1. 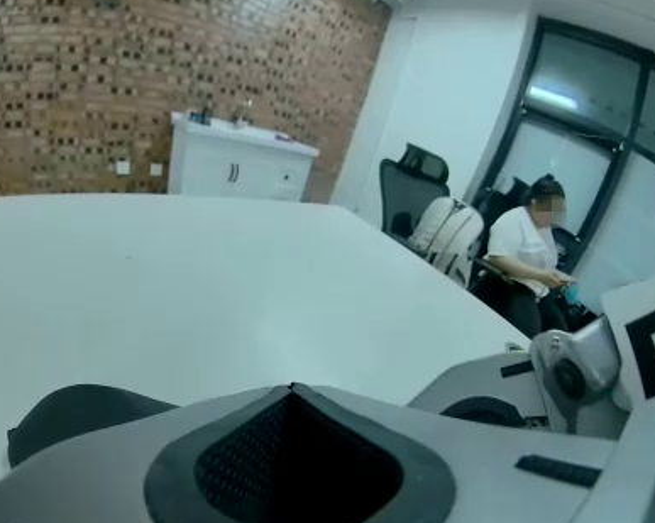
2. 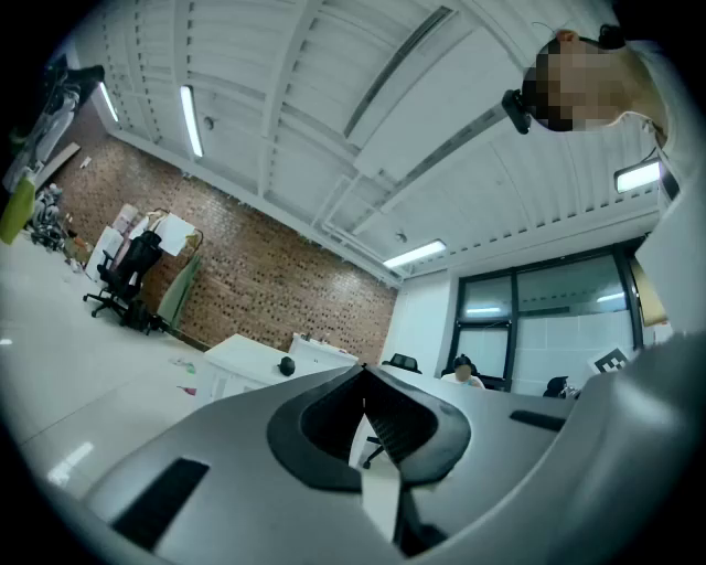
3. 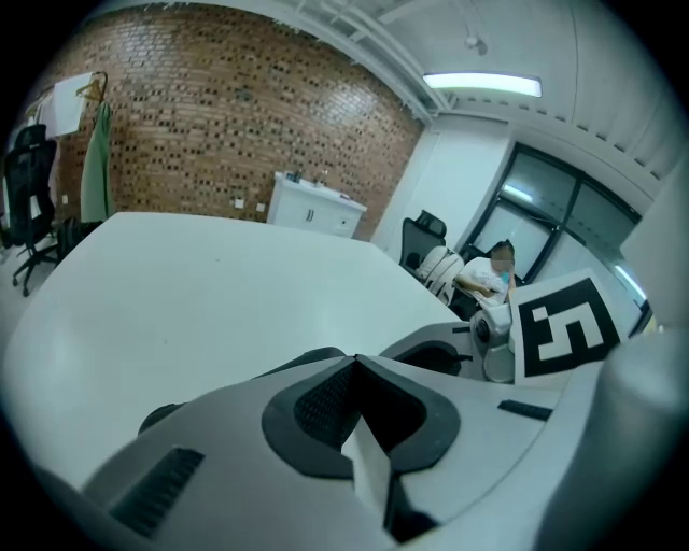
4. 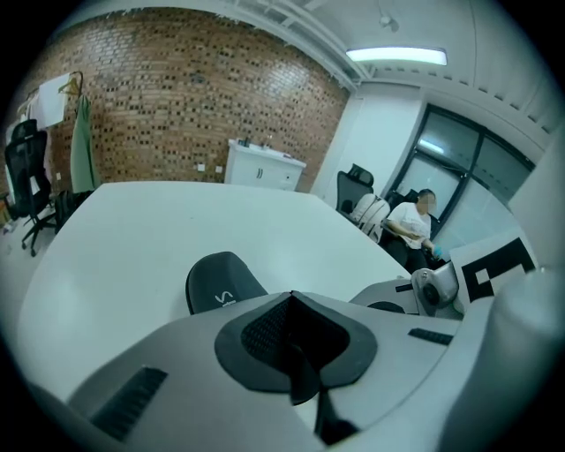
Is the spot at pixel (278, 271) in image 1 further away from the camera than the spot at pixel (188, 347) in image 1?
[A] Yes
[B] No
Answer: A
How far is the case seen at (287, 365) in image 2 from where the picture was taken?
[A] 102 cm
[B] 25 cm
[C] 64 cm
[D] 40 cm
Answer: C
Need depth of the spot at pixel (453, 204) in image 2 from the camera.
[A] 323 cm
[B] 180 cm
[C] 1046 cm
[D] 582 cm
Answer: B
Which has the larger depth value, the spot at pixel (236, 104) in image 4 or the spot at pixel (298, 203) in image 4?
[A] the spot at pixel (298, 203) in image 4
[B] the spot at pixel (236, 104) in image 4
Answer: B
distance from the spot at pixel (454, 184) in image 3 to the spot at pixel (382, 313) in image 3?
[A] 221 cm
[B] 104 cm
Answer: A
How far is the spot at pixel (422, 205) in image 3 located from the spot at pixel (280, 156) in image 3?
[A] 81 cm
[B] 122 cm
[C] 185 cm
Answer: C
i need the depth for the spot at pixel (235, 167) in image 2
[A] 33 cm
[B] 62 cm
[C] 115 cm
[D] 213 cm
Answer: D
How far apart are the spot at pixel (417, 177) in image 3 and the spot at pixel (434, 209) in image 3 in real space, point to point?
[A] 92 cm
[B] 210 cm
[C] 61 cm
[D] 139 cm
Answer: C
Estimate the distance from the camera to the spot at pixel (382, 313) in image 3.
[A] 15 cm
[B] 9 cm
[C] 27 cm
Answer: C
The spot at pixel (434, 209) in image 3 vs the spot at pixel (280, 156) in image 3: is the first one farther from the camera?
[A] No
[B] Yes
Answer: B
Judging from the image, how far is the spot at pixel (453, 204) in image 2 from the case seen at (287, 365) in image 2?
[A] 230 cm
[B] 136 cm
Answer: A
